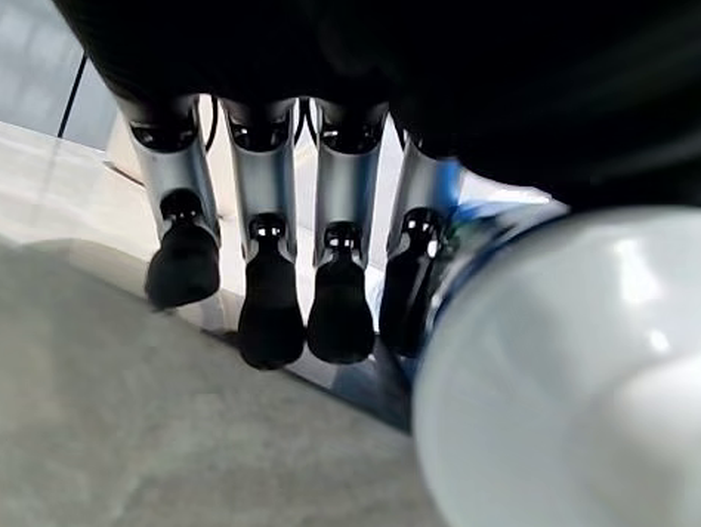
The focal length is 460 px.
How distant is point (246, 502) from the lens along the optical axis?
0.442 ft

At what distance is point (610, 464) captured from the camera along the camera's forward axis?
3.24 inches

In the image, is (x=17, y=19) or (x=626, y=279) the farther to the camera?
(x=17, y=19)

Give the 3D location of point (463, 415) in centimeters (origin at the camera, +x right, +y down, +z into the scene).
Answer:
(2.0, 2.7, 8.1)

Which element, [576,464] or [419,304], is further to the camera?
[419,304]

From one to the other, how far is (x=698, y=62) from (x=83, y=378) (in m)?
0.154

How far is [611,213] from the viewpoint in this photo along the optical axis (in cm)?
7.5

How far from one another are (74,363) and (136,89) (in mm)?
98

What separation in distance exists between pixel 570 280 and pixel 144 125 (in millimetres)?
86

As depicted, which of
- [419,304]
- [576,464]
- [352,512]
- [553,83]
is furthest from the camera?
[352,512]

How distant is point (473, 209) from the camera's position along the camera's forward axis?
0.448ft

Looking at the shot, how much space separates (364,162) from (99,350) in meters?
0.099

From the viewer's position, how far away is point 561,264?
0.242 ft

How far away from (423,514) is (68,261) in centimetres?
13.9

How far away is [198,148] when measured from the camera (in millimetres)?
113

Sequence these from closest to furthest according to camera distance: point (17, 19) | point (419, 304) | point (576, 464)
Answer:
point (576, 464)
point (419, 304)
point (17, 19)

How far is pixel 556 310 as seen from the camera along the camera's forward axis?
0.249 feet

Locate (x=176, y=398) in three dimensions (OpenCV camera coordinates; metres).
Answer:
(-0.054, 0.042, 0.137)

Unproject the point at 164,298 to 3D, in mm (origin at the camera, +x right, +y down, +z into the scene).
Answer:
(-44, 8, 105)

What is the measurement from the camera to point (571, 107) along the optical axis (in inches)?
2.60

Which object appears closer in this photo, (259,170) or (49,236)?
(259,170)

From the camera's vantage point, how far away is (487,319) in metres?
0.077
